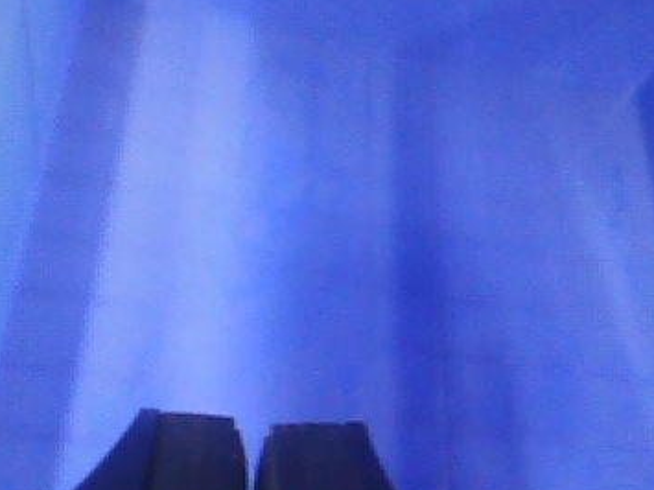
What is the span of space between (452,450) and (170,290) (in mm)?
136

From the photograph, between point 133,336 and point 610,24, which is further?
point 610,24

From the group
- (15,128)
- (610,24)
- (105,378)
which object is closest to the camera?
(15,128)

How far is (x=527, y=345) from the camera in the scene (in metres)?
0.420

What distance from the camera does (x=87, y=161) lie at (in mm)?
414

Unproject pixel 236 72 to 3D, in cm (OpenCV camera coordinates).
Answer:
(-4.6, -8.8, 46.5)

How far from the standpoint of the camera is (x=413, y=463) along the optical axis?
37.4 cm

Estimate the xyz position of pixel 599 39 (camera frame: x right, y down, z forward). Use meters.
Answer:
(0.141, -0.107, 0.495)

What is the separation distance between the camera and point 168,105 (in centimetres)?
44.4

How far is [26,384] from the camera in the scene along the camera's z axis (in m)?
0.348

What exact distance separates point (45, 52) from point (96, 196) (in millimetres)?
67

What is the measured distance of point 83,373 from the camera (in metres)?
0.358

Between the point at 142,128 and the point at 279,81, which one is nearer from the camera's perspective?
the point at 142,128

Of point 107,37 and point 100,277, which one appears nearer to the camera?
point 100,277

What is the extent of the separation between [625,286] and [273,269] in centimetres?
17.2

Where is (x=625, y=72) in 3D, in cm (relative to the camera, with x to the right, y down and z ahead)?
(16.0, -9.3, 51.3)

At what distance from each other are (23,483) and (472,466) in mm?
180

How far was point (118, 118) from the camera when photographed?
43.2 centimetres

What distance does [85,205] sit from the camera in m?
0.401

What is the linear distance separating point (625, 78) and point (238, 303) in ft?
0.854

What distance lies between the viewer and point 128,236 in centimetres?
39.8

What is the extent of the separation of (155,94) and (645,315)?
257mm

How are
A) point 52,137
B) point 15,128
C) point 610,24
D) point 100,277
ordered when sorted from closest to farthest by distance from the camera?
point 15,128 → point 100,277 → point 52,137 → point 610,24
